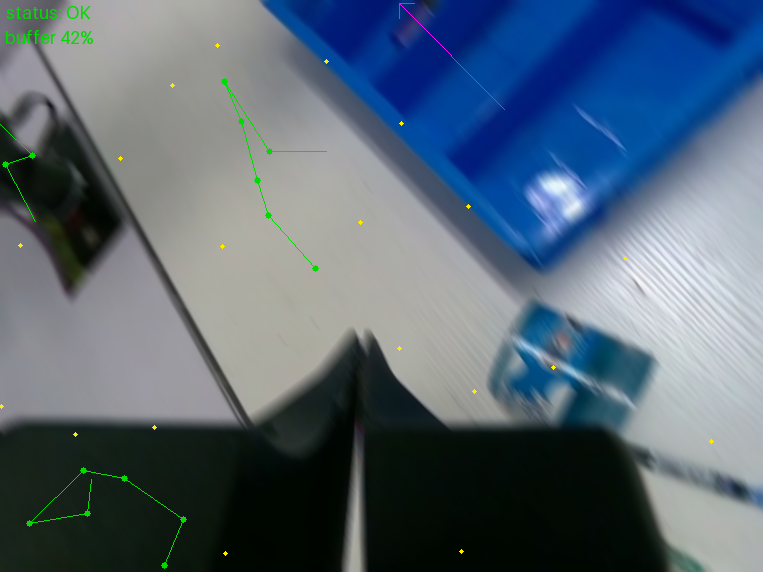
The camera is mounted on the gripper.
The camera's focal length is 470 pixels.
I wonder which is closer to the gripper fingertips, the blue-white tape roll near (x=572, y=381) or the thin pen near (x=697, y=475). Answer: the blue-white tape roll
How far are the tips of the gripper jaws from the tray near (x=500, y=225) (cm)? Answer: about 13.1 cm
